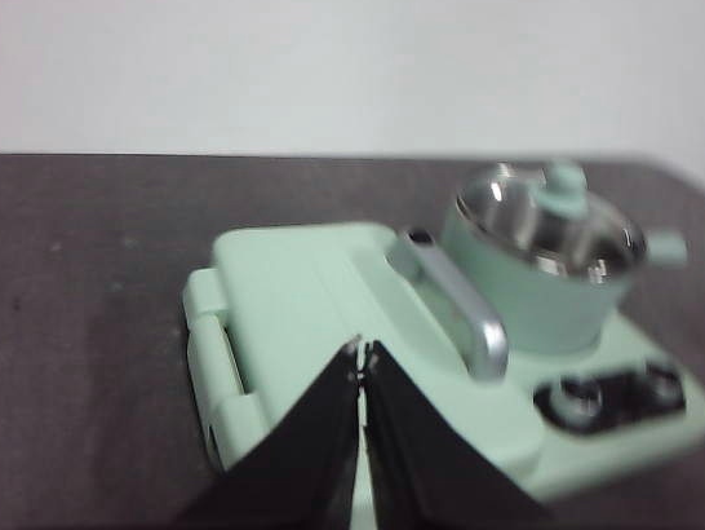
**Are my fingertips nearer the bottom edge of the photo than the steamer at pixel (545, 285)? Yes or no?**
Yes

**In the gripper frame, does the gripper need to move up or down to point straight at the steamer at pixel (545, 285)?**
Down

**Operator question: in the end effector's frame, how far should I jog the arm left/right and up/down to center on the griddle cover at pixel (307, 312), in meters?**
Left: 0.039 meters, down: 0.132 meters

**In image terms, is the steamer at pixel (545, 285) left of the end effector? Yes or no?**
No

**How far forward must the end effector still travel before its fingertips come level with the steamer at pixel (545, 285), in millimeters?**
279 millimeters

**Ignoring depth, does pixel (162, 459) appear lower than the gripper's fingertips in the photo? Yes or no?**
Yes

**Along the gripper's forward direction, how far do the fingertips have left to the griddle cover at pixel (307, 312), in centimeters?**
25.4 centimeters

